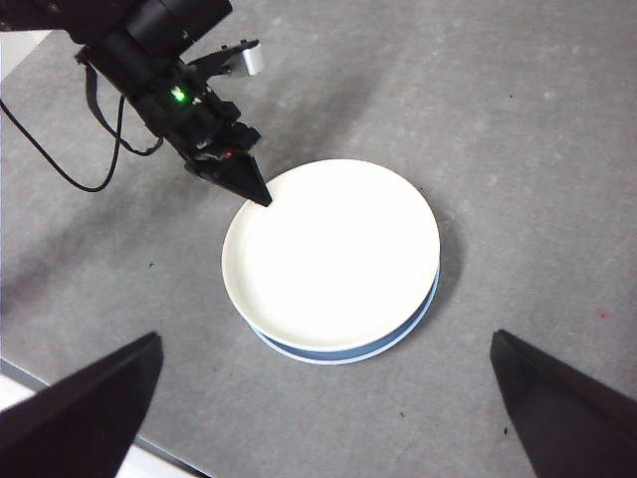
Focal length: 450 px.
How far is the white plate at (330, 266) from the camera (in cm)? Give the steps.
Real size ≈ 20.2 cm
Edge pixels: (222, 255), (438, 255)
Size in pixels = 438 - 222 = 216 px
Depth = focal length × real size / size in pixels = 450 × 20.2 / 216 = 42.1 cm
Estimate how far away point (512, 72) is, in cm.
55.3
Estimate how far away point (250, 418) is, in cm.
39.9
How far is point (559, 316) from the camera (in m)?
0.395
